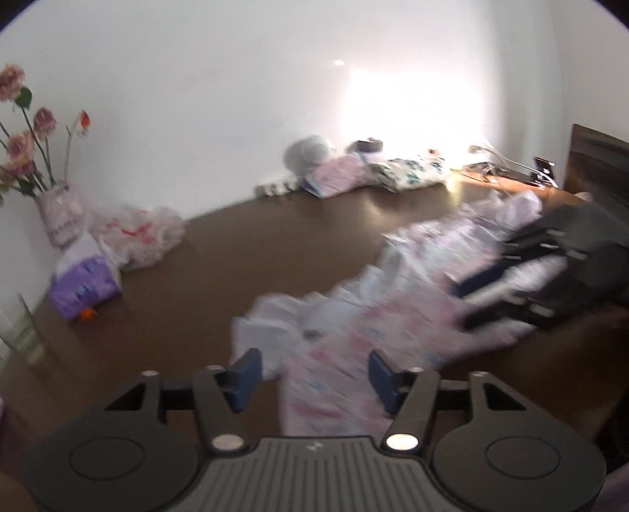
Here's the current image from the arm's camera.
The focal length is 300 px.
Q: Along the viewing direction, how far away is the spot at column 305, row 55 in inches?
A: roughly 25.5 in
Q: Depth reading at the dark wooden table seen at column 244, row 244 in inches?
A: roughly 20.4 in
